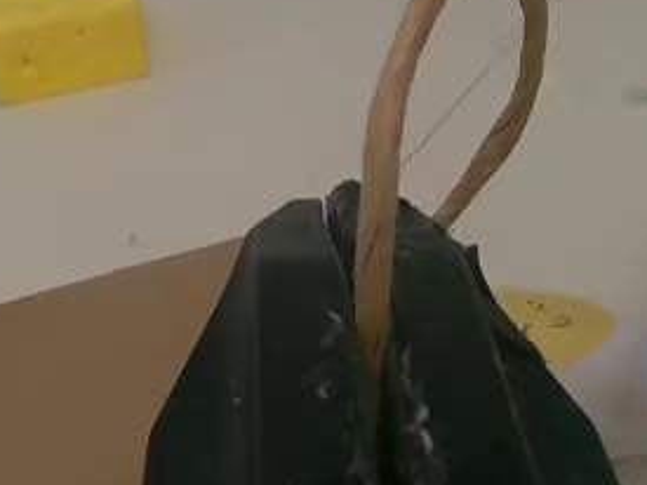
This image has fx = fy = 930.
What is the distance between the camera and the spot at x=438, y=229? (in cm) 8.0
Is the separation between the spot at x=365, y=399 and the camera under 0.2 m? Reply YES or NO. YES
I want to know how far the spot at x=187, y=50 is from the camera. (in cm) 59.6
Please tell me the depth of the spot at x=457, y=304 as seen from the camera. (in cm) 7.1
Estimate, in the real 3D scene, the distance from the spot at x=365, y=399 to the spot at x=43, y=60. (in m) 0.536
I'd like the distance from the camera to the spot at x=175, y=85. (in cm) 55.8
